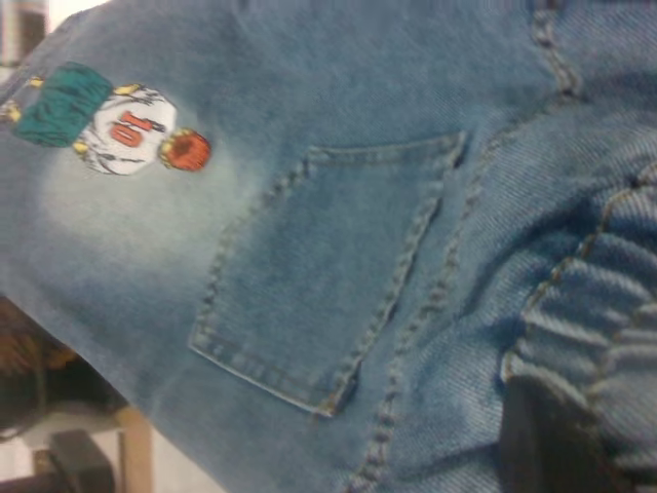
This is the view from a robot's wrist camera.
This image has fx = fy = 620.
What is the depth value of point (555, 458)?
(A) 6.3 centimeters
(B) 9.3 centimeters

B

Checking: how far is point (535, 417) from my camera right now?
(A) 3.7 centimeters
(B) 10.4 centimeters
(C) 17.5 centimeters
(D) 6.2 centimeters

B

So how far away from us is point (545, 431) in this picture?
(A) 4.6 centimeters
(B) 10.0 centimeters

B

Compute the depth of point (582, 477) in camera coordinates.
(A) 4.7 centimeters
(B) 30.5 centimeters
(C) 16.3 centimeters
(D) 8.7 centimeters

D

